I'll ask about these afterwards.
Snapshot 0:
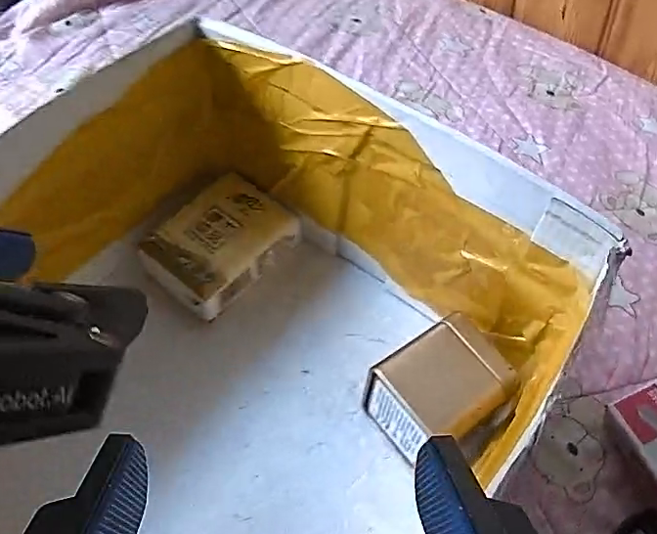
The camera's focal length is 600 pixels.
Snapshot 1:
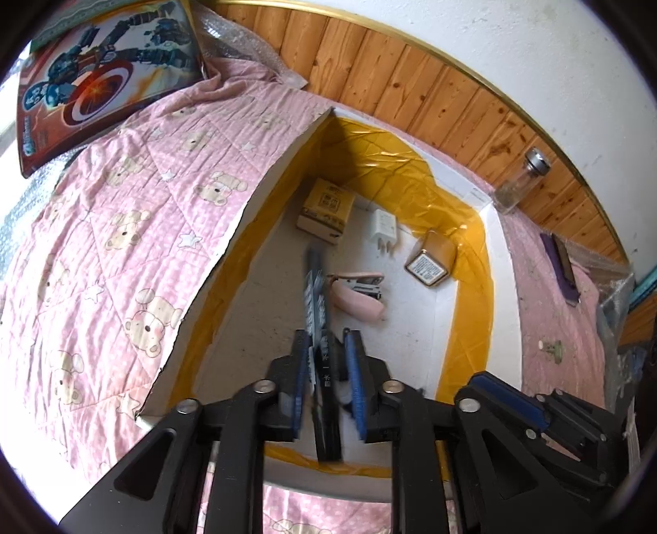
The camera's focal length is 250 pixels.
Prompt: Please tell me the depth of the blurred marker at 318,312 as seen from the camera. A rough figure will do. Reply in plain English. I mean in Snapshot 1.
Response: The blurred marker at 318,312 lies at roughly 0.12 m from the camera.

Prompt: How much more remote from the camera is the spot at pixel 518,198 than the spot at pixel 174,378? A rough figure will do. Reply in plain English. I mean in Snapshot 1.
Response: Seen from the camera, the spot at pixel 518,198 lies further off than the spot at pixel 174,378 by about 0.35 m.

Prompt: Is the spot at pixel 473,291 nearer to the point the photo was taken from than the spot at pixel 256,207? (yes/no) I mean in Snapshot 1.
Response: no

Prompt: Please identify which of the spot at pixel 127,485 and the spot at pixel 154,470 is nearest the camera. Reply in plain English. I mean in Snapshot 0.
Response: Out of the spot at pixel 127,485 and the spot at pixel 154,470, closest to the camera is the spot at pixel 127,485.

